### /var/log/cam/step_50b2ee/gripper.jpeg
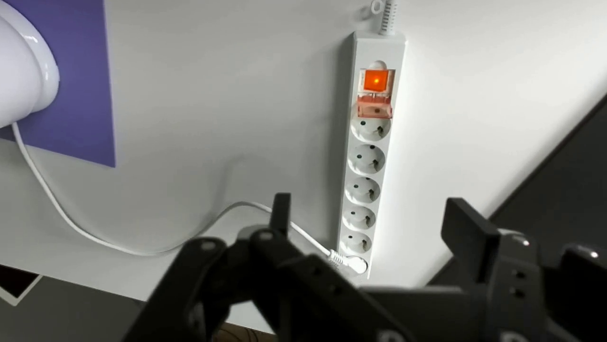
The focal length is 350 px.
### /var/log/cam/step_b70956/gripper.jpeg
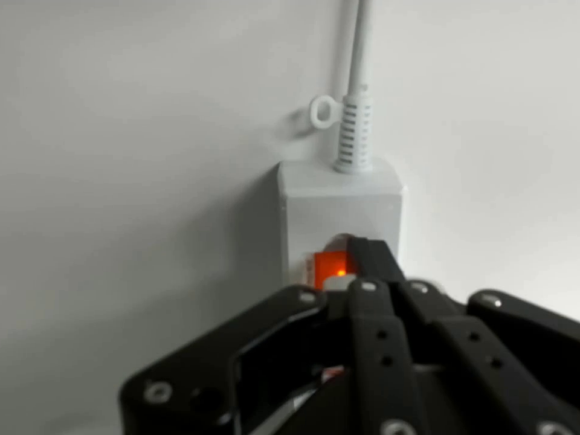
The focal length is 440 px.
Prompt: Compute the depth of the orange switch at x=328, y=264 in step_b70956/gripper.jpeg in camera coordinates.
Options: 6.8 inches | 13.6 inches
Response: 6.8 inches

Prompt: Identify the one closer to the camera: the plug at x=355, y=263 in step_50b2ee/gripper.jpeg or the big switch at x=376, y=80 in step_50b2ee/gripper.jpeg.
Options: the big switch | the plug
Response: the big switch

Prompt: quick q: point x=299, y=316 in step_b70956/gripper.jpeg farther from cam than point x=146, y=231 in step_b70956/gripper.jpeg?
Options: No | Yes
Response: No

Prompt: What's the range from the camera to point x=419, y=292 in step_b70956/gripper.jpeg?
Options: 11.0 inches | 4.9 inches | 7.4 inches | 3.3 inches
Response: 4.9 inches

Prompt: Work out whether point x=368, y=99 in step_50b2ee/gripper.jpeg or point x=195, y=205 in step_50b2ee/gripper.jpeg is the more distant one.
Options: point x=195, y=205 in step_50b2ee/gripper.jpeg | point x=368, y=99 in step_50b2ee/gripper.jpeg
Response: point x=195, y=205 in step_50b2ee/gripper.jpeg

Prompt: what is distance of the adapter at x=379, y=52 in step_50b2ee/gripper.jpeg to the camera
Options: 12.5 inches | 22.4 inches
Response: 12.5 inches

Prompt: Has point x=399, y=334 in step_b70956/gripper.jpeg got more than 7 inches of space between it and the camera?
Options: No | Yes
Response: No

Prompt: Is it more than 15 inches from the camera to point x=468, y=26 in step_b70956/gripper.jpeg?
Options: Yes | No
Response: No

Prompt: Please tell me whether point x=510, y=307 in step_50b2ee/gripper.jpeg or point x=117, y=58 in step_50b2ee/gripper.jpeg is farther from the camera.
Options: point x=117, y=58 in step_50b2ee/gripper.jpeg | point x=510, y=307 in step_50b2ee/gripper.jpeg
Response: point x=117, y=58 in step_50b2ee/gripper.jpeg

